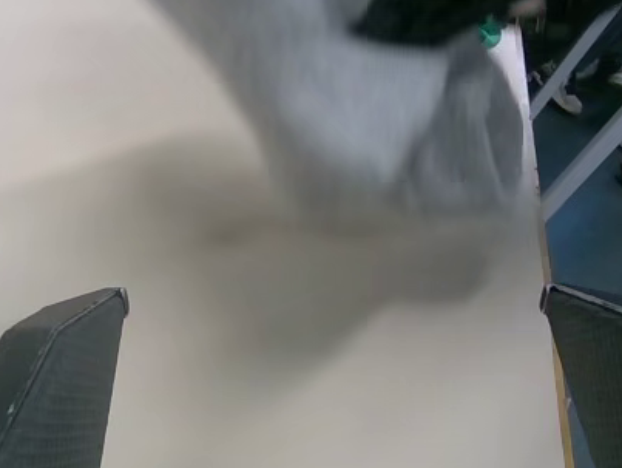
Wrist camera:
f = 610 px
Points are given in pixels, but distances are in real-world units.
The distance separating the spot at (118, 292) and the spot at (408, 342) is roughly 12 cm.
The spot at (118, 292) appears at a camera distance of 10 cm.
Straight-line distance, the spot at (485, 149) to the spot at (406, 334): 6 cm.
